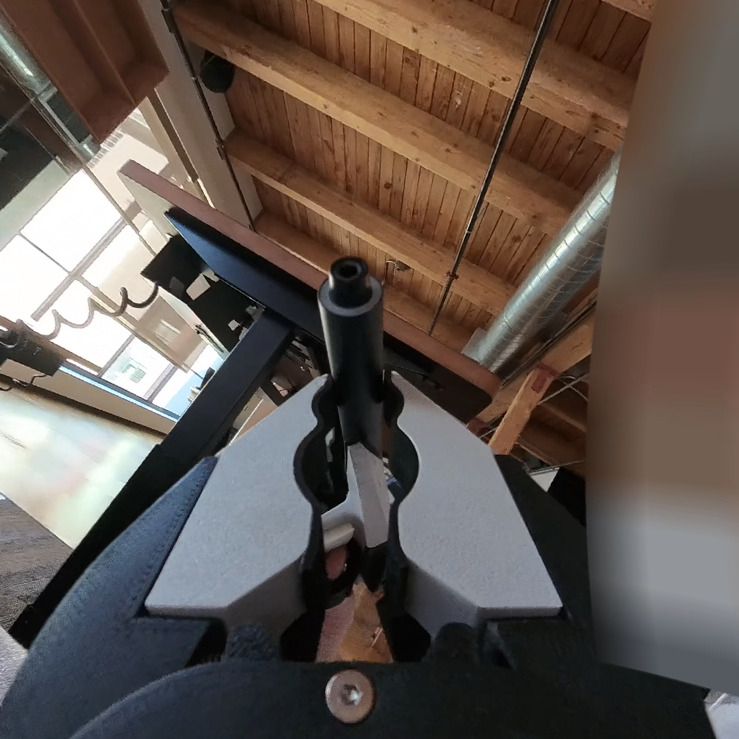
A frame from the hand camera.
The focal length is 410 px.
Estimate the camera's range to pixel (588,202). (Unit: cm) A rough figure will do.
228
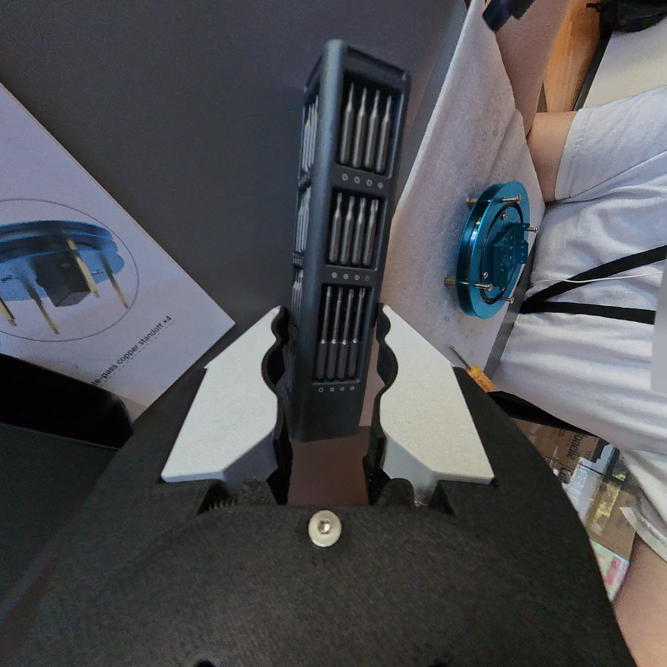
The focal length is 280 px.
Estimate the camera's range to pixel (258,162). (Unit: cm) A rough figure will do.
13
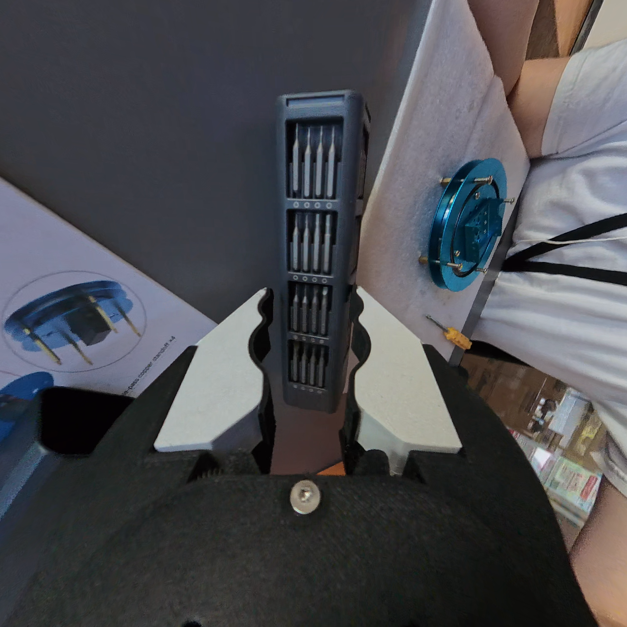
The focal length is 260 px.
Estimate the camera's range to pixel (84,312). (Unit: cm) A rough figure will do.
11
